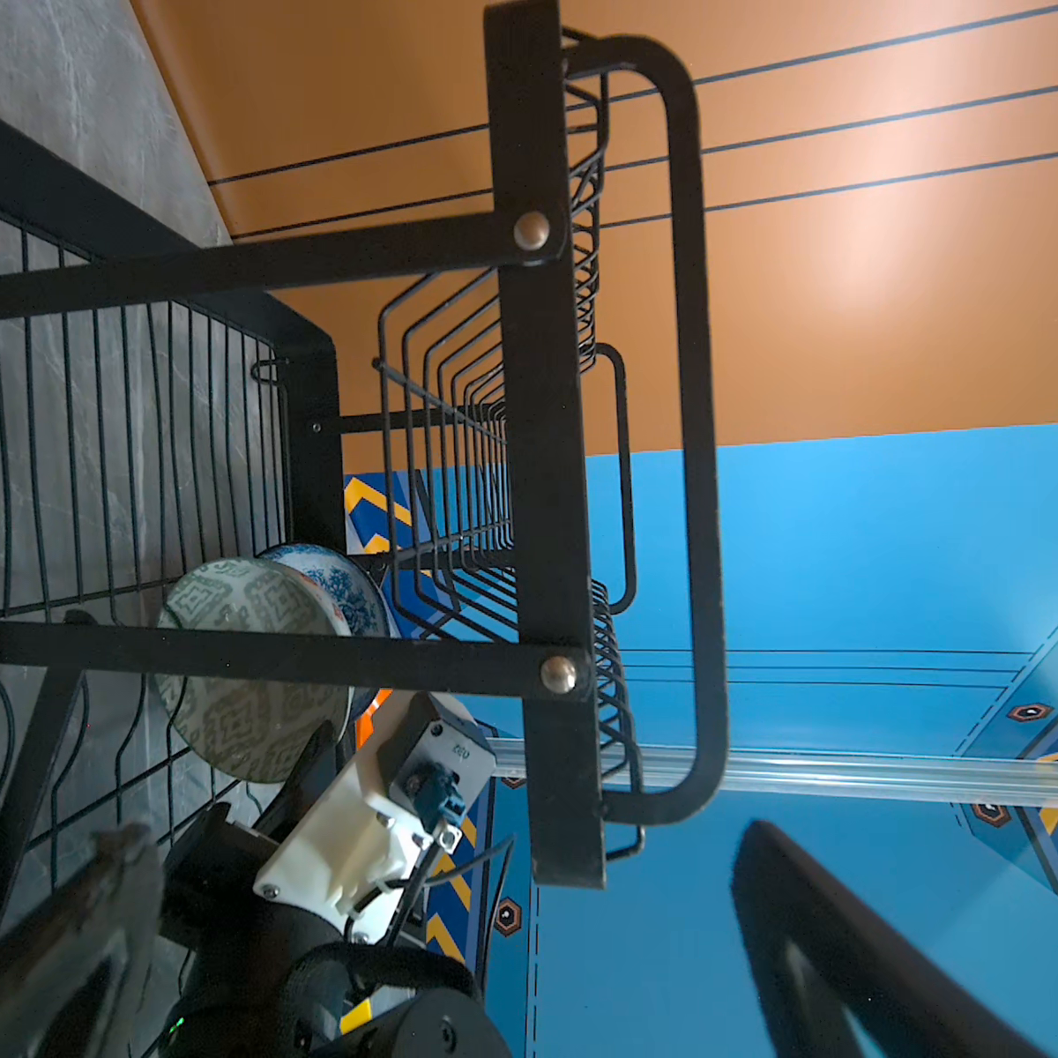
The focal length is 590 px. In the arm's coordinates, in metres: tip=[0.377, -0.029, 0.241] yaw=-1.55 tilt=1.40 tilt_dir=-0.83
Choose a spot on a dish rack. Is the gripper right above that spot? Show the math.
Dish rack: at (88, 428)
Going straight down, the gripper lands: left of the image
Gap right in the image: about 0.135 m
Gap up in the image: about 0.143 m
Image right, in the arm's axes = (cos(yaw), sin(yaw)) = (cos(-1.55), sin(-1.55)) = (0.021, -1.000)
Image up, in the arm's axes = (-sin(yaw), cos(yaw)) = (1.000, 0.021)
Move = gap right * image right + gap up * image up = 0.135 * (0.021, -1.000) + 0.143 * (1.000, 0.021) = (0.146, -0.132) m
New position = tip + move = (0.377, -0.029) + (0.146, -0.132) = (0.523, -0.161) m
Length of the move = sqrt(0.146^2 + (-0.132)^2) = 0.197 m
Lined up (within 0.02 m)? 0.197 >= 0.02, so no
